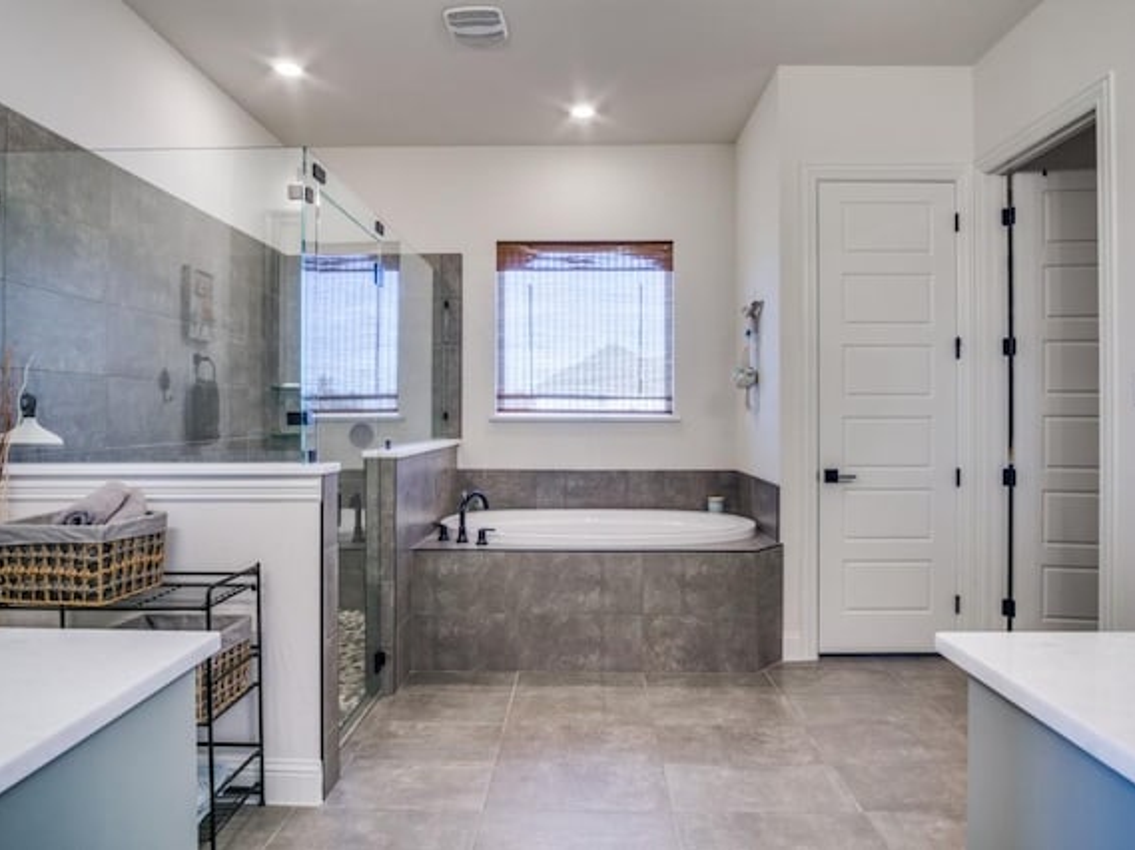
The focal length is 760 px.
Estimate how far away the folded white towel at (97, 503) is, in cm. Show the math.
Endpoints: (54, 520), (146, 499)
Actual size: about 23.7 cm
Apparent size = sqrt((146 - 54)^2 + (520 - 499)^2) = 94 px
Distance from the camera = focal length * actual size / apparent size = 760 * 23.7 / 94 = 191.6 cm
